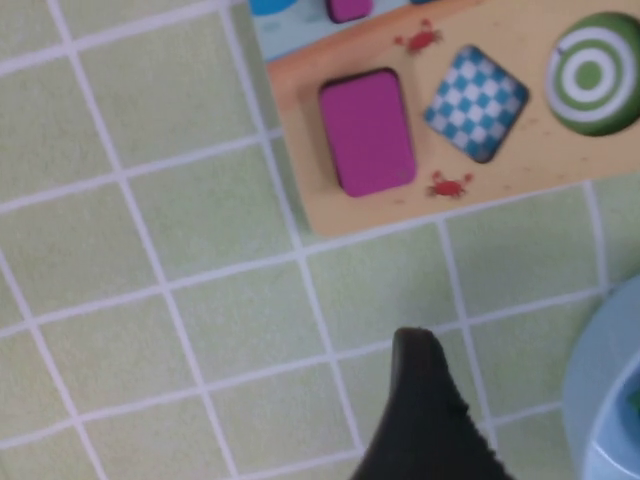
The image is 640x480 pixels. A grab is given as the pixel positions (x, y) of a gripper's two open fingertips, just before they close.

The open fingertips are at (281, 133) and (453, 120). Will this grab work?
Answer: Yes

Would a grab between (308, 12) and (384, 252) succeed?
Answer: Yes

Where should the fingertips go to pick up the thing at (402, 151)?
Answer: [[295, 153], [445, 111]]

